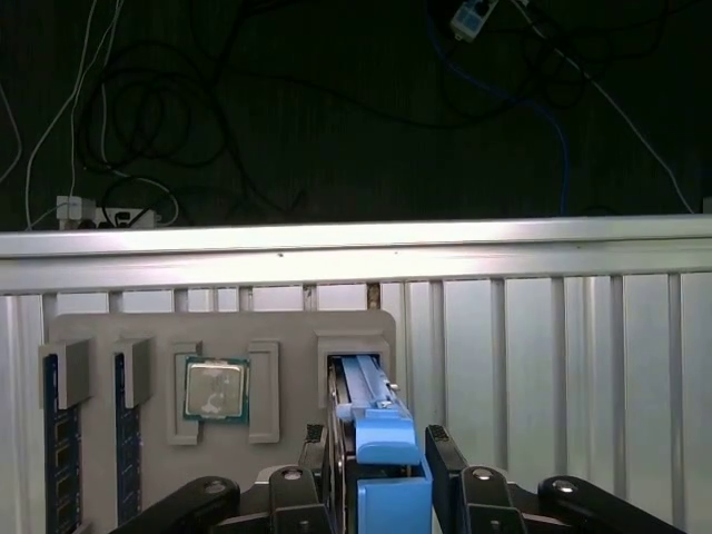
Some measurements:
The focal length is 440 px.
The straight-line distance between the disk seen at (373,413) and the spot at (510,23) is 1255 mm.
Of the spot at (576,116) and the processor chip seen at (214,389), the one nearer the lens is the processor chip seen at (214,389).
Seen from the camera, the spot at (306,56) lies further off than the grey fixture plate seen at (146,335) by about 832 mm.
The camera's distance to the disk seen at (373,413) comes out to 139 mm.
